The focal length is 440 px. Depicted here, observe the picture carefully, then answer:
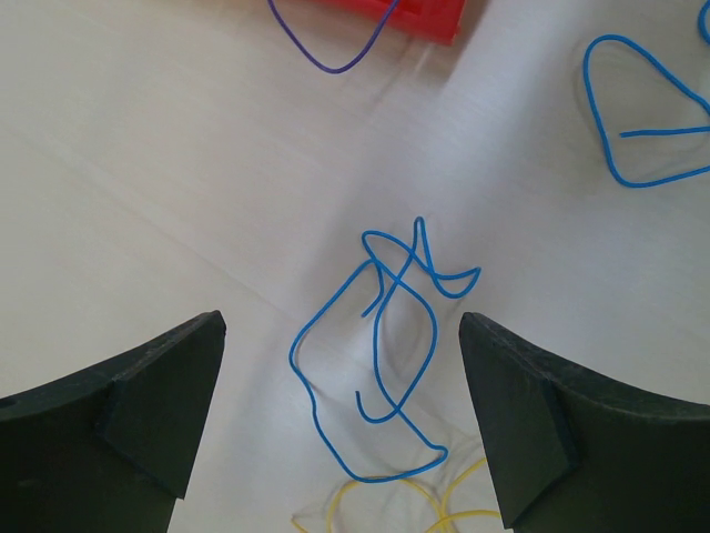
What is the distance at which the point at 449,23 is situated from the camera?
0.528ft

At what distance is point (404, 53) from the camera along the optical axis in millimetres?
197

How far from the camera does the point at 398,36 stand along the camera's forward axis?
197 millimetres

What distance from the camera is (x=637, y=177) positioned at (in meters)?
0.18

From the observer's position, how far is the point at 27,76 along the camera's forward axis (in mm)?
235

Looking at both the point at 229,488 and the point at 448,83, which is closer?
the point at 448,83

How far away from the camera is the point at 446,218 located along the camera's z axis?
0.20 m

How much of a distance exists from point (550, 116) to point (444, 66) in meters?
0.05

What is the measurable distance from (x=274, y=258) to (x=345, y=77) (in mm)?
93

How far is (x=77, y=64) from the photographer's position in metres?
0.23

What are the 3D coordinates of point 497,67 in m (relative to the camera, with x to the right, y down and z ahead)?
(0.062, -0.091, 0.191)

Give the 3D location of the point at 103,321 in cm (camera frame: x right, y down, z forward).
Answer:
(-14.0, 2.7, 23.7)

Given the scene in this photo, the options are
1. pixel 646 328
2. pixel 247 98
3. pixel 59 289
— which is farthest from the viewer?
pixel 59 289

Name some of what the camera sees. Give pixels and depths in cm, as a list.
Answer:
- tabletop [166,167]: 22.3 cm

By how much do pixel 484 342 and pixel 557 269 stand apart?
0.09 m

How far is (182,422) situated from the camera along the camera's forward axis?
116 mm

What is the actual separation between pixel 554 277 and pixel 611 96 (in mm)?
80

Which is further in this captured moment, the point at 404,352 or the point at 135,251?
the point at 135,251
